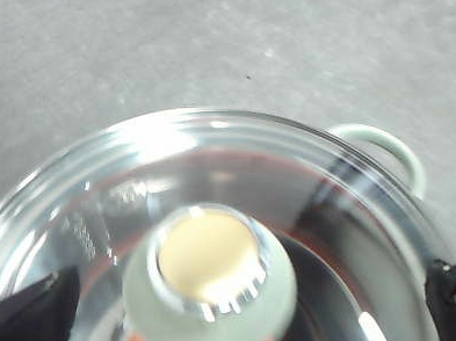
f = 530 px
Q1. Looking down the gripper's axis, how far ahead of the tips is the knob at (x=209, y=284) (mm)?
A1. It's 55 millimetres.

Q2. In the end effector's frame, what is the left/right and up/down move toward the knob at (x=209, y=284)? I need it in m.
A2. You'd move 0.017 metres left and 0.036 metres down.

